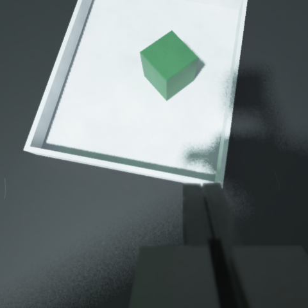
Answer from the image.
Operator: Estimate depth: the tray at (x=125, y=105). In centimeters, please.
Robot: ~19.4cm
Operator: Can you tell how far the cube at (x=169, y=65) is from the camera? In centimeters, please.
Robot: ~16.1cm
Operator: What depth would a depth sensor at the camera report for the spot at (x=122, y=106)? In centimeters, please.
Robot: ~19.5cm
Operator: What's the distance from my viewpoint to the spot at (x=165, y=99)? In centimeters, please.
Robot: ~19.3cm
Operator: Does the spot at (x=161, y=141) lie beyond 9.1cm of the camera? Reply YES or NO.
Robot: YES
